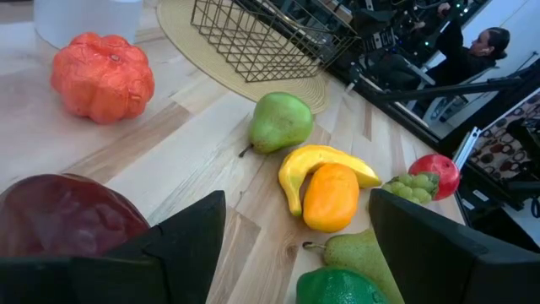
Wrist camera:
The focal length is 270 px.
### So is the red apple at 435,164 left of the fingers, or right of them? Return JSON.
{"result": "right"}

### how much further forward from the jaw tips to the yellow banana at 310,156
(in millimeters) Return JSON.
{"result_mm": 219}

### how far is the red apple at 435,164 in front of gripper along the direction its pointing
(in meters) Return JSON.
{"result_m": 0.326}

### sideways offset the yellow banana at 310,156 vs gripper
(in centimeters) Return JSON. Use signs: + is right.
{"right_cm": 3.5}

